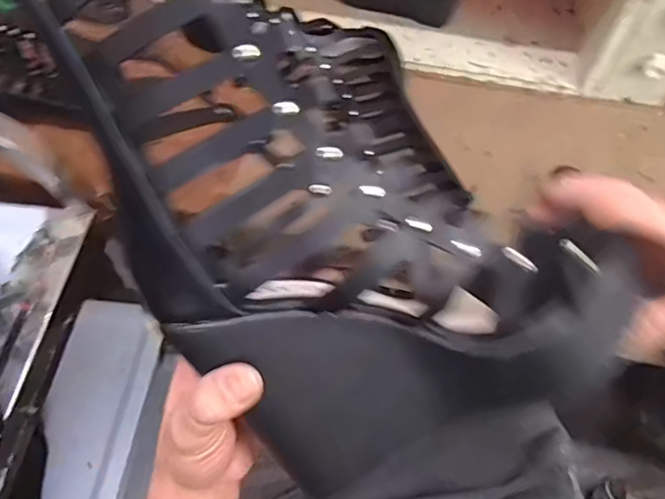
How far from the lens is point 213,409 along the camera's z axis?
0.234 meters

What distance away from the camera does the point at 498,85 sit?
0.651m

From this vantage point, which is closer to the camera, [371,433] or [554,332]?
[554,332]

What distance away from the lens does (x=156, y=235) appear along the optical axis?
0.740 feet

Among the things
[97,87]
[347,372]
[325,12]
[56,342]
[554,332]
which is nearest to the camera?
[97,87]

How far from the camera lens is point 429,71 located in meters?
0.659

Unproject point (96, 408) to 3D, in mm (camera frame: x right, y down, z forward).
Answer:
(-322, 216, 679)

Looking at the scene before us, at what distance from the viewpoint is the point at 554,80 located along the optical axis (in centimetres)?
64.9

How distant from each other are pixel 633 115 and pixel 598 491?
721 millimetres

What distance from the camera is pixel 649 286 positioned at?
10.48 inches

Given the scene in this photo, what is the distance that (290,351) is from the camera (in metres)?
0.252

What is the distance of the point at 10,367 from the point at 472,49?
2.183 ft

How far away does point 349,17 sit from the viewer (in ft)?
2.452

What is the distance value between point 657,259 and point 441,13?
549 mm

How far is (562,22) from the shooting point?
0.702m

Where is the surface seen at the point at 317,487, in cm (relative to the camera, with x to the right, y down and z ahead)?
(-0.8, 13.7, 28.7)

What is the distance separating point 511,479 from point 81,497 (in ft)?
1.755

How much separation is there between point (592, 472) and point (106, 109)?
1.130 metres

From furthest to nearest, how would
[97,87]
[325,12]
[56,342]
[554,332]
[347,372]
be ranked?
1. [325,12]
2. [56,342]
3. [347,372]
4. [554,332]
5. [97,87]

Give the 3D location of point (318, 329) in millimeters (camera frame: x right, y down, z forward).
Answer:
(-7, 40, 248)

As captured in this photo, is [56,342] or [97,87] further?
[56,342]

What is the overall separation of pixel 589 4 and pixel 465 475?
2.169 feet
